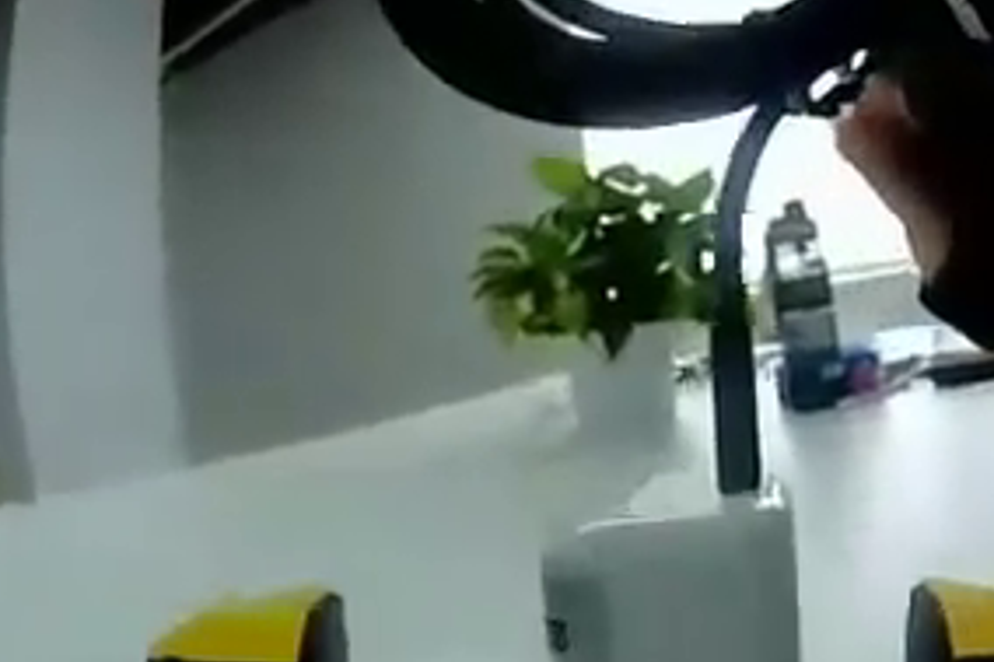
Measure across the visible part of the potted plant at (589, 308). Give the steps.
Real size ≈ 32.1 cm
Edges: (578, 418), (603, 170)
Size in pixels = √((603 - 578)² + (418 - 170)²) = 249 px
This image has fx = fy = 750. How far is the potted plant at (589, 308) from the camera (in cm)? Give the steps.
Depth = focal length · real size / size in pixels = 750 · 32.1 / 249 = 96.7 cm
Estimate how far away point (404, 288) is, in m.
2.872
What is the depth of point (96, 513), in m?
0.649
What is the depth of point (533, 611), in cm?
36.5
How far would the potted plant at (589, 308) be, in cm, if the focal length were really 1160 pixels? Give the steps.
Depth = focal length · real size / size in pixels = 1160 · 32.1 / 249 = 149.5 cm
